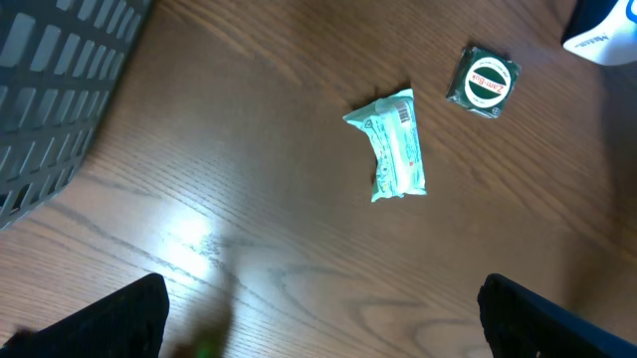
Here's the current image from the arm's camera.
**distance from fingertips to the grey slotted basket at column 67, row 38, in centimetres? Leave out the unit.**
22.5

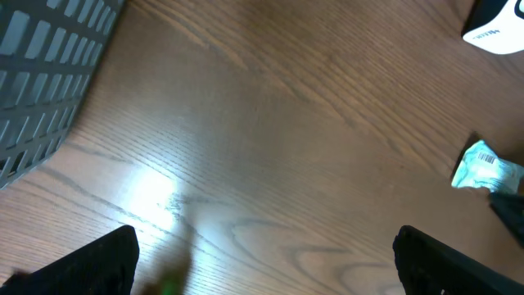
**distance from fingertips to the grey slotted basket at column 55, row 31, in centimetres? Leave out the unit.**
21.4

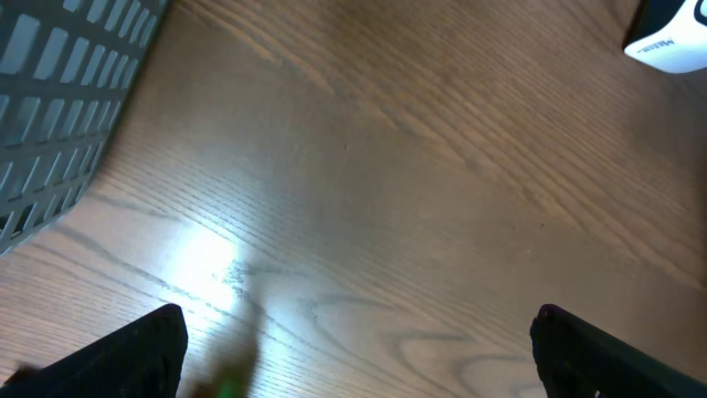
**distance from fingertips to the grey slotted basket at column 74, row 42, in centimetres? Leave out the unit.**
21.4

